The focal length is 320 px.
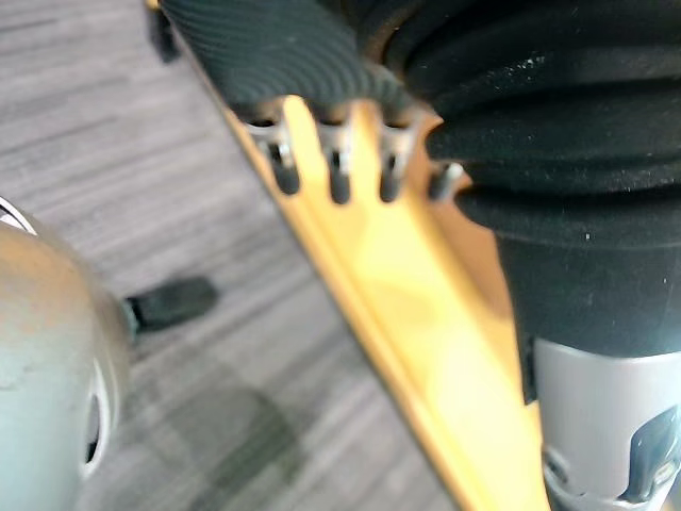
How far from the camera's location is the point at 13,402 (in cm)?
10.0

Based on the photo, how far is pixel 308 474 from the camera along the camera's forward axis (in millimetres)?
535

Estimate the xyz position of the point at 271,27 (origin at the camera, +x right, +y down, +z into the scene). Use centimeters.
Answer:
(-1.7, -5.1, 6.9)

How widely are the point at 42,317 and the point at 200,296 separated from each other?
431 mm

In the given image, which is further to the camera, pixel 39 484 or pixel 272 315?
pixel 272 315

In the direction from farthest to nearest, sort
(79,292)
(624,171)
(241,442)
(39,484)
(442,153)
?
(241,442) > (79,292) > (39,484) > (442,153) > (624,171)

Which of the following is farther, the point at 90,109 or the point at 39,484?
the point at 90,109

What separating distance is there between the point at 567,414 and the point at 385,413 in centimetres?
58.9

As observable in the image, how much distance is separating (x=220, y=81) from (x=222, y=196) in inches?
20.61

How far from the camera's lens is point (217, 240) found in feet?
1.82

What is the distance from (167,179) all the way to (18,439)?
52.7 centimetres

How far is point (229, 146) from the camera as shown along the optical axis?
595 millimetres

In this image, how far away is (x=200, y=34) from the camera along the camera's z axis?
0.238 feet

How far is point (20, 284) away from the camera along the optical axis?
0.373 feet

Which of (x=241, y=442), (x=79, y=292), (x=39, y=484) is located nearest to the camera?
(x=39, y=484)

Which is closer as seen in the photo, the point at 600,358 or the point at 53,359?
the point at 600,358

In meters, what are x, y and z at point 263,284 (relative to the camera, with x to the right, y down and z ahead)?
(-0.153, 0.037, 0.569)

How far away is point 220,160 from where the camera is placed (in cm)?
58.4

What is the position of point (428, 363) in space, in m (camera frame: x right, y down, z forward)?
(0.102, 0.130, 0.423)

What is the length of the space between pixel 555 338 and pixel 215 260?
0.55 metres

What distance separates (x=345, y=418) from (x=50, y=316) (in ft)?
1.75

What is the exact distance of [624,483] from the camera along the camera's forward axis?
7.1 cm

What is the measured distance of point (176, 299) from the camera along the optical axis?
511 mm
